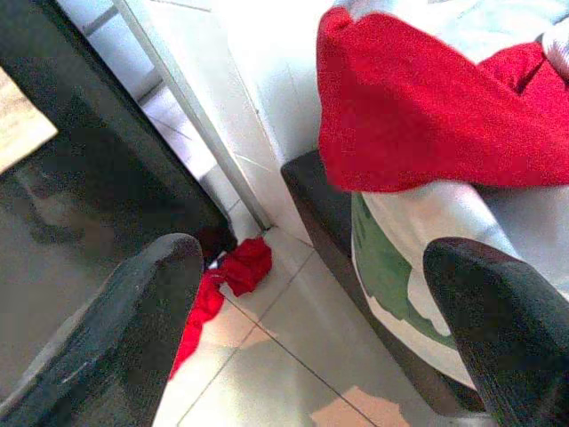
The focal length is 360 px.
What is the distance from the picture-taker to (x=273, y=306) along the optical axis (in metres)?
0.822

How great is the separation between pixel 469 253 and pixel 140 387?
76 millimetres

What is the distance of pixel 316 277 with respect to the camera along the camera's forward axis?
32.51 inches

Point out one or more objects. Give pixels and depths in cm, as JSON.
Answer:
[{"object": "floor", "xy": [283, 307], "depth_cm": 81.5}]

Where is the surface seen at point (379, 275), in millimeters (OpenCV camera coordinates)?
(70, 47, 282)

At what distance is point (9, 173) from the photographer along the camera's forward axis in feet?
1.430

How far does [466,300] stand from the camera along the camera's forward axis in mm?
85

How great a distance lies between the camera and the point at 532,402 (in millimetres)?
62

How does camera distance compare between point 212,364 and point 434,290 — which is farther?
point 212,364

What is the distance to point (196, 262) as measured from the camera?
0.102 m

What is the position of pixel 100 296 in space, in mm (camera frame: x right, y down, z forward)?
(-35, 15, 65)

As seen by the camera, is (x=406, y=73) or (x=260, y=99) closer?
(x=406, y=73)

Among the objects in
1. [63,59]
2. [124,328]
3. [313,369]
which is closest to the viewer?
[124,328]

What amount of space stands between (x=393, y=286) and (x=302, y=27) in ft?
1.180

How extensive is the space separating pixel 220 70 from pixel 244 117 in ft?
0.289

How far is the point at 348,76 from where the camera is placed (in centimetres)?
15.4

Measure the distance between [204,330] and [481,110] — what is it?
813mm

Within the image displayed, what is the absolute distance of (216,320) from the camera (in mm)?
837
